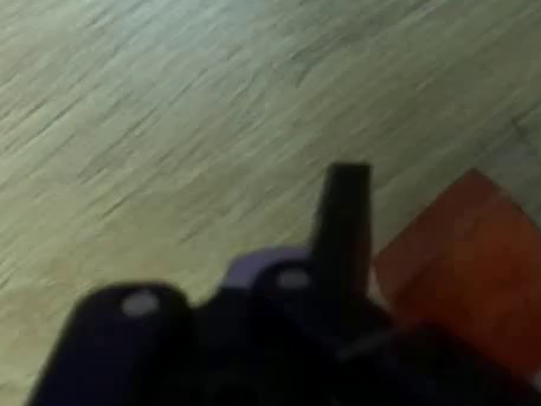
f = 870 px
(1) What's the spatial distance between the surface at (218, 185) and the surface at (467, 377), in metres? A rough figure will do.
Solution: 0.15
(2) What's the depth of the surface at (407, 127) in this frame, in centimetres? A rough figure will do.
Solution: 23
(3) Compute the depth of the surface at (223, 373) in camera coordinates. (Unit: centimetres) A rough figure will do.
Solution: 12
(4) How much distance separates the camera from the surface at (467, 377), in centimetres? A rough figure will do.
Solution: 9
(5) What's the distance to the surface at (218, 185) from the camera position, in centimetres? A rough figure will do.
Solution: 24
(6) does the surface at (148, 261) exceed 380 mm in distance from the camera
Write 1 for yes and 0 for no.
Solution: 0
